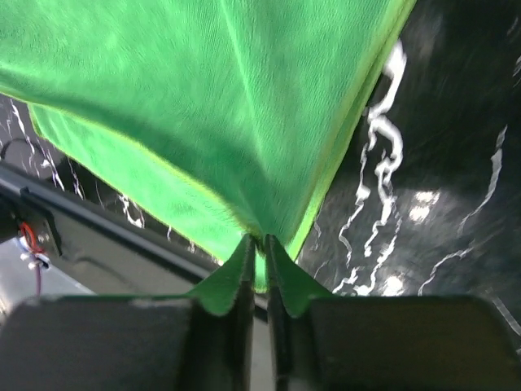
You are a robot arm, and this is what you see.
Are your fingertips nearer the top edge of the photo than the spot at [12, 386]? Yes.
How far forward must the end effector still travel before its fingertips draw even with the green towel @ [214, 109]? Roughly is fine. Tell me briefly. 87 mm or so.
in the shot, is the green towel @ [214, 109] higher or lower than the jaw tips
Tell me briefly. In the shot, the green towel @ [214, 109] appears higher than the jaw tips.
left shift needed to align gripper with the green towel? yes
